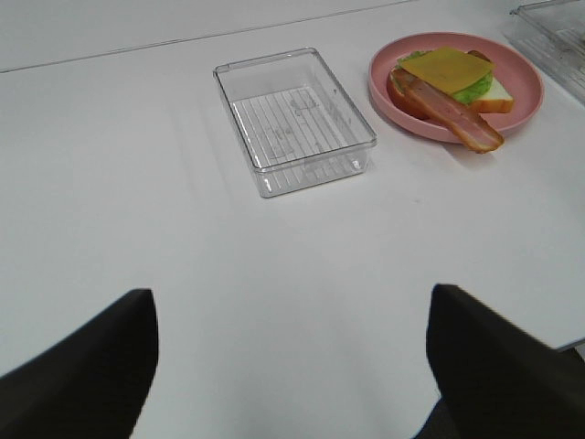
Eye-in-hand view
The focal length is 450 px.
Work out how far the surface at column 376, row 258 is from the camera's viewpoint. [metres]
0.426 metres

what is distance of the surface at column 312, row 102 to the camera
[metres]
0.582 metres

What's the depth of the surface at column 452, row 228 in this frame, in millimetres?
449 millimetres

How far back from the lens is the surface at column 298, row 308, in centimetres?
39.3 centimetres

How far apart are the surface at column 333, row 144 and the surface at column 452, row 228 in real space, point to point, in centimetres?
16.7 centimetres

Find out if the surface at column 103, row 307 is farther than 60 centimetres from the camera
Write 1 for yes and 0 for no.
0

